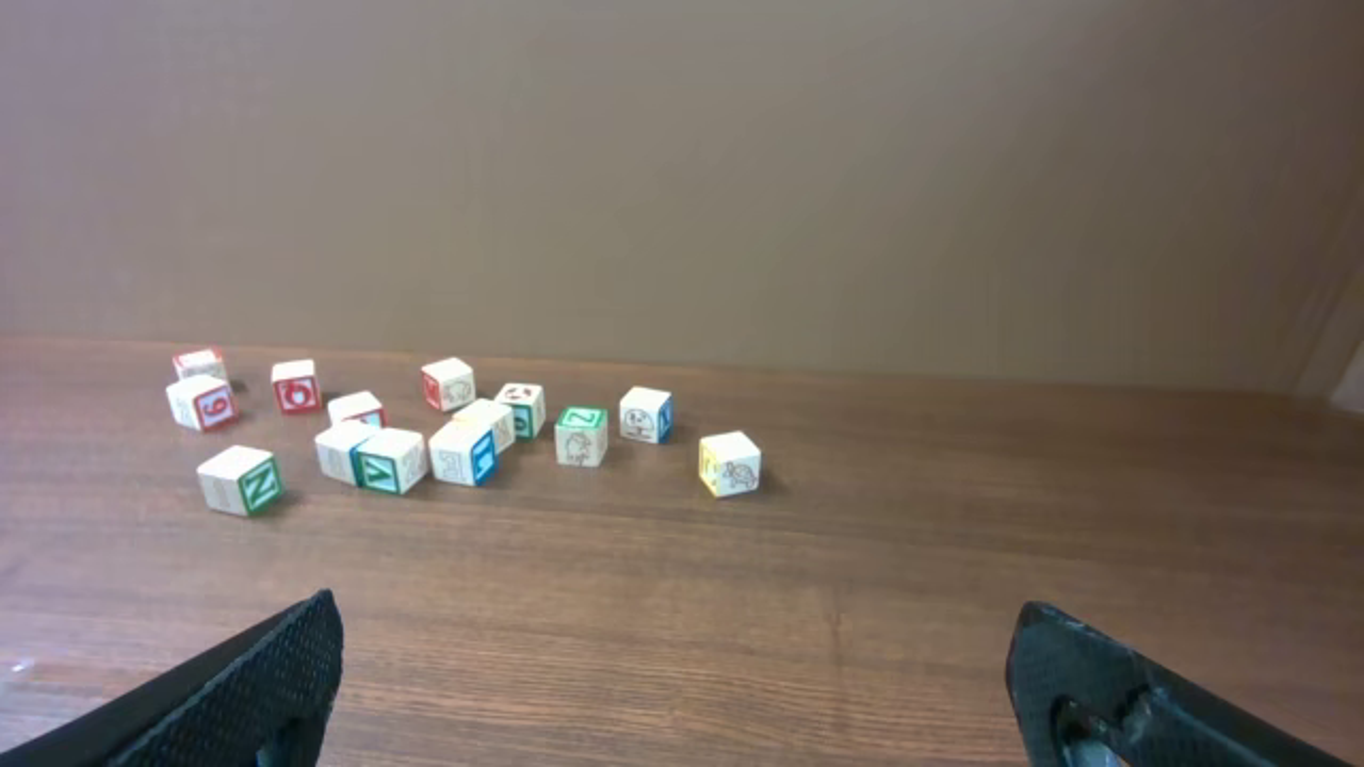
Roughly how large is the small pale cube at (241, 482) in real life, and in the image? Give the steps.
Actual span: about 4.4 cm
Edge pixels: (229, 447), (252, 514)
Span in the image = sqrt((252 - 229)^2 + (514 - 447)^2) = 71 px
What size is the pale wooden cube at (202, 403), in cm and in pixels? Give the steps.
Actual span: about 3.9 cm
Edge pixels: (194, 378), (211, 429)
Span in the image = sqrt((211 - 194)^2 + (429 - 378)^2) = 54 px
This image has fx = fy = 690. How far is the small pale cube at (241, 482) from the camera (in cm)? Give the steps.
Distance from the camera = focal length * actual span / span in the image = 690 * 4.4 / 71 = 42.8 cm
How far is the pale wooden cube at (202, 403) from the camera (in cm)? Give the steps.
Distance from the camera = focal length * actual span / span in the image = 690 * 3.9 / 54 = 49.8 cm
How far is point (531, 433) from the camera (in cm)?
50.9
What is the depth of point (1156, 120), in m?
0.53
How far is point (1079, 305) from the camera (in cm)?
59.2
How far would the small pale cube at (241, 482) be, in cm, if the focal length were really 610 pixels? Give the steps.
Distance from the camera = focal length * actual span / span in the image = 610 * 4.4 / 71 = 37.8 cm
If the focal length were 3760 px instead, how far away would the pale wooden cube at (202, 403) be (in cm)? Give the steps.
Distance from the camera = focal length * actual span / span in the image = 3760 * 3.9 / 54 = 271.6 cm
